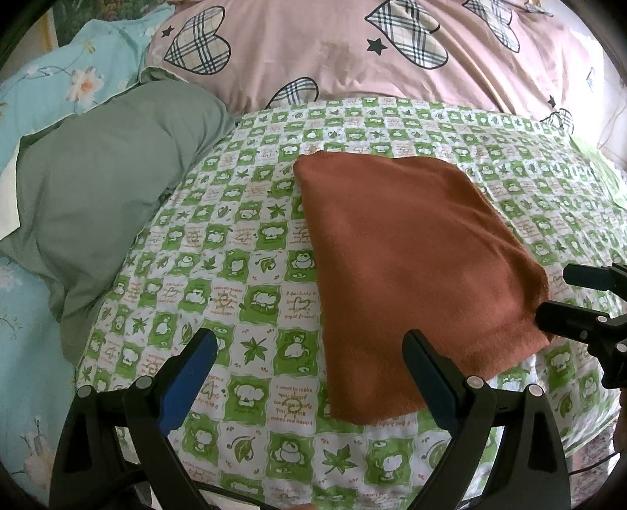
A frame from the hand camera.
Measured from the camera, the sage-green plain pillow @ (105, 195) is 26.6 centimeters away.
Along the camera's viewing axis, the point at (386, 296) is 19.0 centimeters out.
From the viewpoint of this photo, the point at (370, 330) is 17.5 centimeters away.
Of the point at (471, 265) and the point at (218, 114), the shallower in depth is the point at (471, 265).
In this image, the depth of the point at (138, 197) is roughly 32.8 centimeters.
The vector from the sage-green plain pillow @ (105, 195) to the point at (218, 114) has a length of 34.2 centimeters.
